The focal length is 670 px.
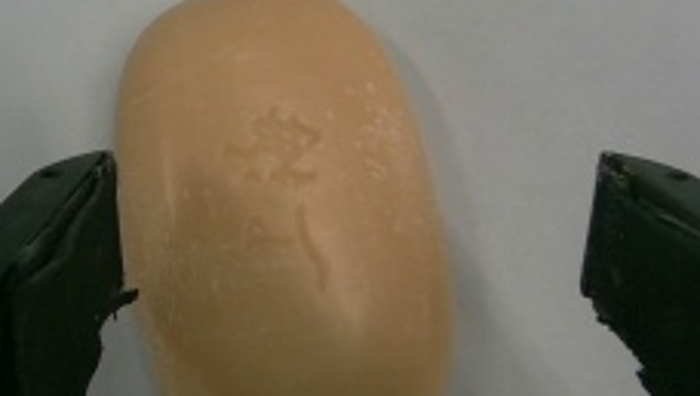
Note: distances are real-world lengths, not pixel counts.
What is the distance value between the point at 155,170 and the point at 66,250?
4.3 cm

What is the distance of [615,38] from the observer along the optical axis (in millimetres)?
157

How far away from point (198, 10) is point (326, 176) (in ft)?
0.14

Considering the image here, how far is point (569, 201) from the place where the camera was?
0.15 meters

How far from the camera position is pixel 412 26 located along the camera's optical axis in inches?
5.97

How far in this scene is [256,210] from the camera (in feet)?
0.37

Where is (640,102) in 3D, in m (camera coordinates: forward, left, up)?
(0.155, -0.065, 0.022)

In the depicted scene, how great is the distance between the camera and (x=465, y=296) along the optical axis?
143mm

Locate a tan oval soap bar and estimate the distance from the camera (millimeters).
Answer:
(283, 225), 114 millimeters

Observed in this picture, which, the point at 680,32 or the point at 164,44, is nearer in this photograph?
the point at 164,44

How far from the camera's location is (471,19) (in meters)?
0.15

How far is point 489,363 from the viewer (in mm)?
141

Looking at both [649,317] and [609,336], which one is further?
[609,336]

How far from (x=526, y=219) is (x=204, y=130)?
0.07 meters

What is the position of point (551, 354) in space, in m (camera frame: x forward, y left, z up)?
(0.143, -0.041, -0.032)

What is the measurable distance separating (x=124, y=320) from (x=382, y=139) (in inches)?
2.52

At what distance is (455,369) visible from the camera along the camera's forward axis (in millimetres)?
140

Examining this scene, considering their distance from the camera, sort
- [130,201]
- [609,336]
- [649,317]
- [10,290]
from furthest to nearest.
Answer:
[609,336], [130,201], [649,317], [10,290]
